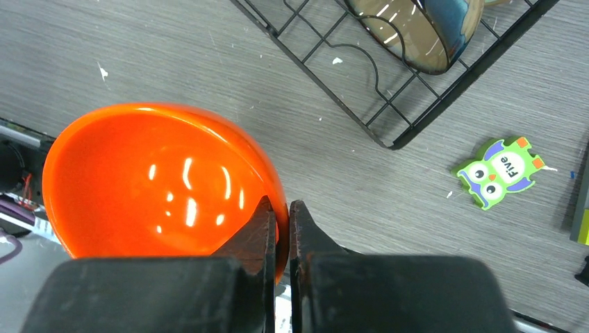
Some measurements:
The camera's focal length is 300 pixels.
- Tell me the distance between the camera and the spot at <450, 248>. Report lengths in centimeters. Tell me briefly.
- It's 32.5 cm away.
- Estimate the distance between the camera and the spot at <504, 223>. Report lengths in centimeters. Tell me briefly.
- The camera is 31.2 cm from the spot at <504, 223>.
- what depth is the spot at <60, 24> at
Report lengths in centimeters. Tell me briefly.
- Depth: 36.2 cm.
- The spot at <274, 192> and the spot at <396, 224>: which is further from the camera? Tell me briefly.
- The spot at <396, 224> is deeper.
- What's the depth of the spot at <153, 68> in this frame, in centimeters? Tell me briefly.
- Depth: 35.1 cm.
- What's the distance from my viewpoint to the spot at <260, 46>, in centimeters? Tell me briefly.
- The depth is 32.8 cm.
